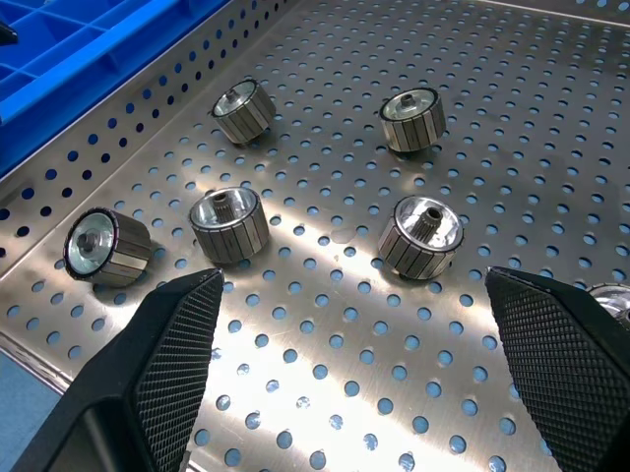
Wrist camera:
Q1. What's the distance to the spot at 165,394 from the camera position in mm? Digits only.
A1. 66

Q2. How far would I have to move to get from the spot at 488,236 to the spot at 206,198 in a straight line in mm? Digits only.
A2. 160

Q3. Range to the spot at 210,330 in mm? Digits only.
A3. 92

